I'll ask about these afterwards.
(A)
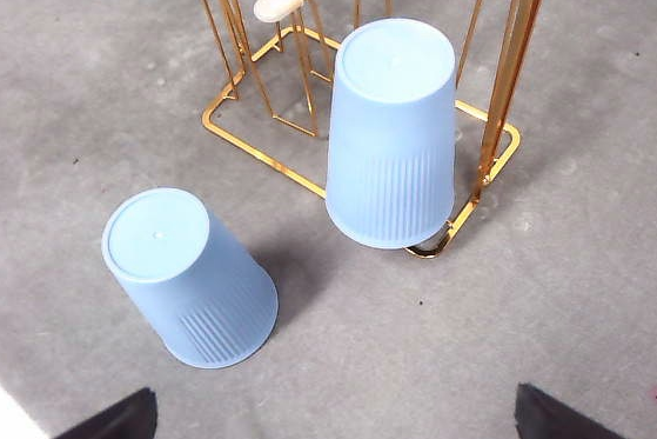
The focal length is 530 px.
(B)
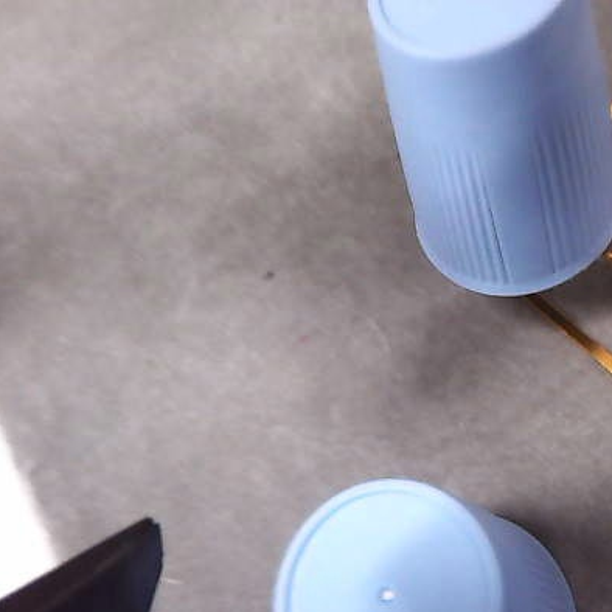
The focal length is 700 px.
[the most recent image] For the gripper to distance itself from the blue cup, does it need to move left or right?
Left
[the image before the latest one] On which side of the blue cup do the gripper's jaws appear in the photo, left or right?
Right
